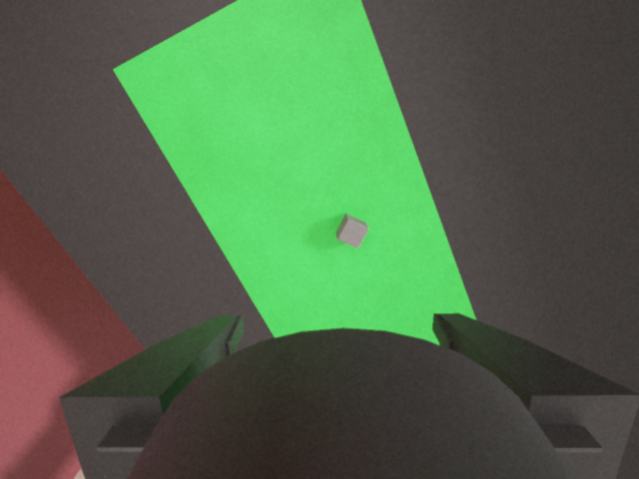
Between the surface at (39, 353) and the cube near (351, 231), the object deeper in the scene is the surface at (39, 353).
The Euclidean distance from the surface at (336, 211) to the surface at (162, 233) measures 190 millimeters.
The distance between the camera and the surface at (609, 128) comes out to 349 millimeters.
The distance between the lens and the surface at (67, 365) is 557 millimeters.
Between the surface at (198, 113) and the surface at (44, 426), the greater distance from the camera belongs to the surface at (44, 426).
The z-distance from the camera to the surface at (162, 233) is 373 millimeters.
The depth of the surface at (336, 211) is 370 millimeters.
